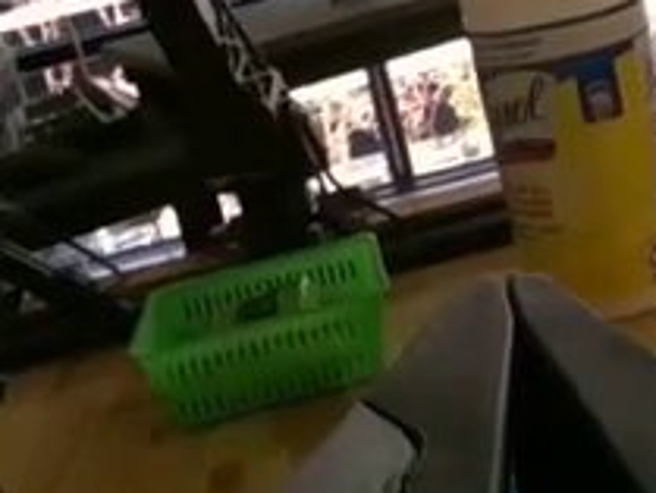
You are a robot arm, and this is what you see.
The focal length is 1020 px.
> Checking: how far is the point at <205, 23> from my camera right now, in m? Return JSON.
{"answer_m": 0.662}
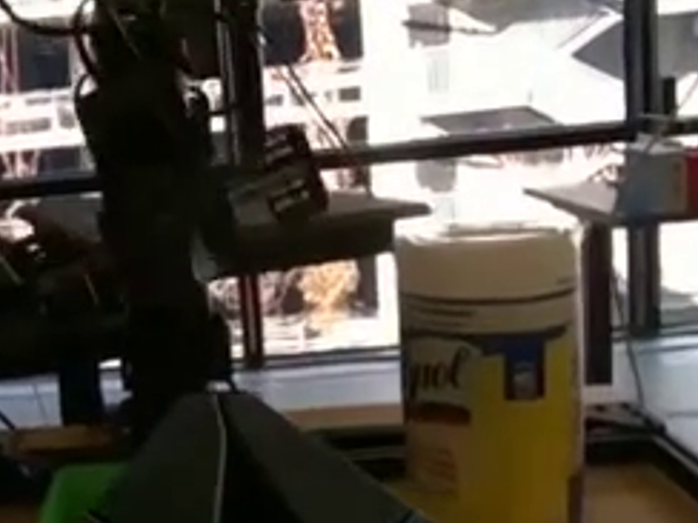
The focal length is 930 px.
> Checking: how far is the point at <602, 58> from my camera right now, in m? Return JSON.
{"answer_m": 3.715}
